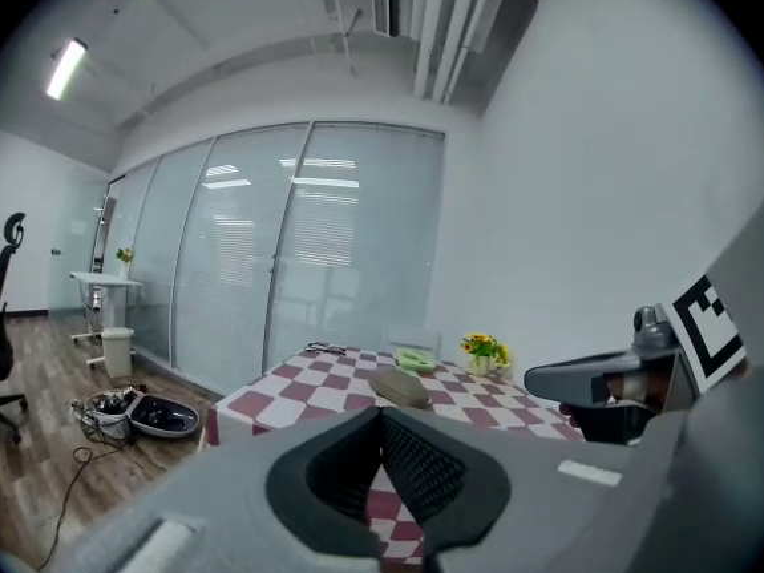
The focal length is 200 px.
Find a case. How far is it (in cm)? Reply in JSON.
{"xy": [400, 386], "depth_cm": 41.9}
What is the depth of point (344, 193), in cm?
127.8
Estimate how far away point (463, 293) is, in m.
1.256
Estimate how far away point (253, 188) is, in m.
1.287
